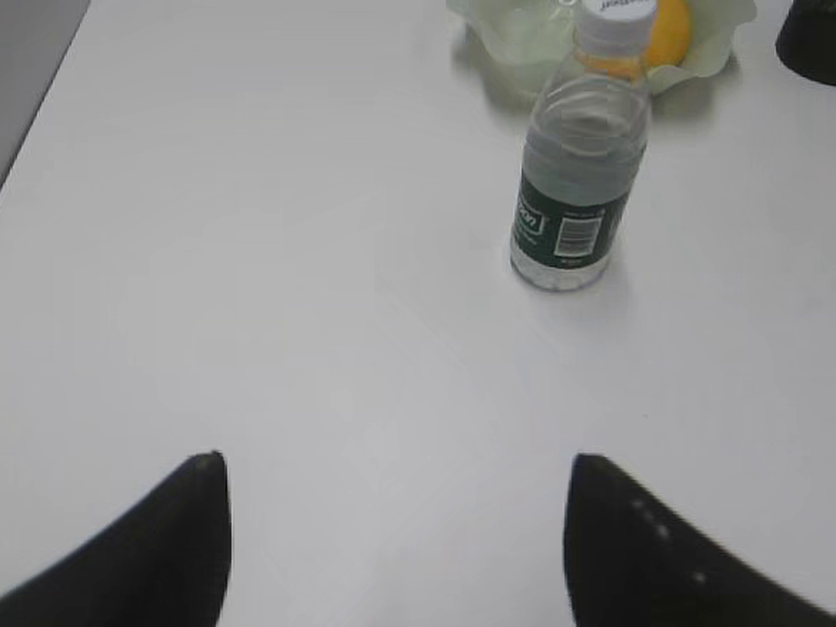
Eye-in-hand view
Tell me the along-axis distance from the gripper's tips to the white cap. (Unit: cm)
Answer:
Roughly 22.3 cm.
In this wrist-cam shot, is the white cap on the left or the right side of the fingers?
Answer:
Right.
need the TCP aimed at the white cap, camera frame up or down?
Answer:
Up.
